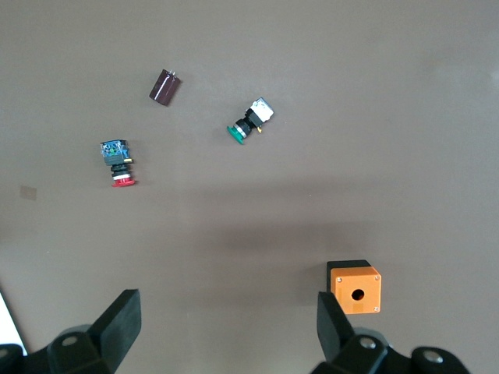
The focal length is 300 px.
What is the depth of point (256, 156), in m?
0.530
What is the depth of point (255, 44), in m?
0.496
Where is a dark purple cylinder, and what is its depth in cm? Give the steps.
Position in the image: (164, 87)
Edges: (157, 102), (173, 73)
Size in pixels = √((173 - 157)² + (102 - 73)²) = 33 px
Actual size ≈ 5.3 cm
Distance = focal length · actual size / size in pixels = 300 · 5.3 / 33 = 48.2 cm
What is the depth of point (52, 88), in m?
0.510
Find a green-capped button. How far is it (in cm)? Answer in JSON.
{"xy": [248, 123], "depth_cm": 49.6}
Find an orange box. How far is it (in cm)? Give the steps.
Position in the image: (354, 287)
Edges: (330, 290), (381, 287)
Size in pixels = √((381 - 330)² + (290 - 287)²) = 51 px
Actual size ≈ 8.5 cm
Distance = focal length · actual size / size in pixels = 300 · 8.5 / 51 = 50.0 cm
